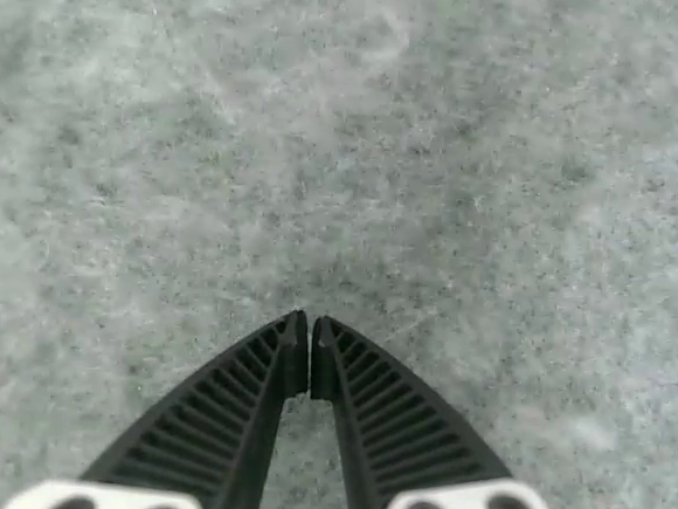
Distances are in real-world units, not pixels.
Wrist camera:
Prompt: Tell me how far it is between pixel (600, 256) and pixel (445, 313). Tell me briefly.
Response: Straight line: 4.9 cm.

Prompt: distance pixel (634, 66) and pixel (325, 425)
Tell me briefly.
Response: Just about 14.1 cm.

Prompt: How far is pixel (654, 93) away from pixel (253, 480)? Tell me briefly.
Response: ~15.8 cm

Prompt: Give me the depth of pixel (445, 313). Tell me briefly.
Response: It's roughly 14.5 cm from the lens.

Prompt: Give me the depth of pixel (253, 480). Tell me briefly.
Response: Estimated at 9.3 cm.

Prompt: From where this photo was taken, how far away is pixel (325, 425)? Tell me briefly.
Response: About 13.9 cm from the camera.

